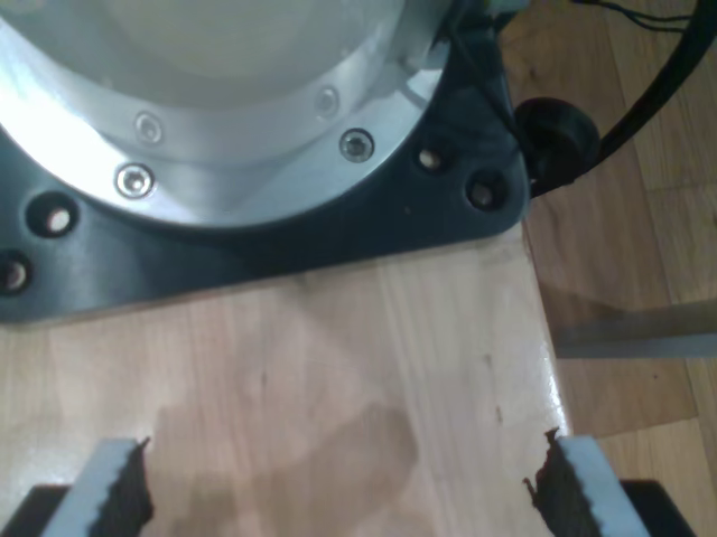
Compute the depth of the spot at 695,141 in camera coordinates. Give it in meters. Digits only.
0.987

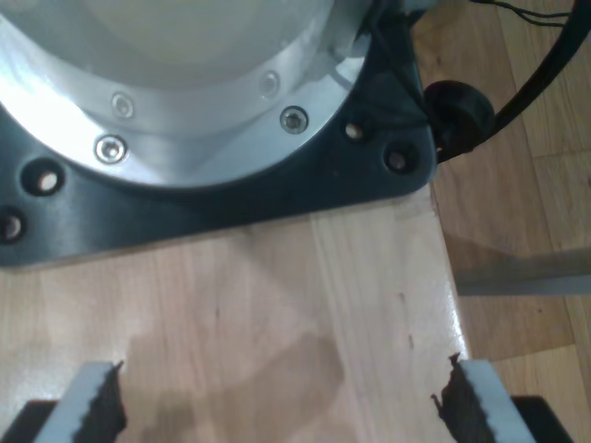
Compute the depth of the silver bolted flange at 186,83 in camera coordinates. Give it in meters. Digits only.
0.133

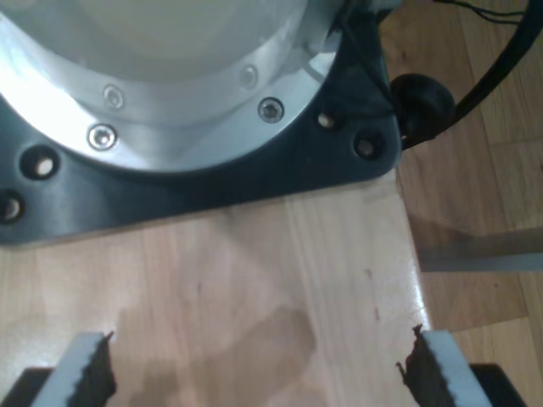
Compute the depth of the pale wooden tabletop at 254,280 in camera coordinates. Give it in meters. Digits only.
0.176

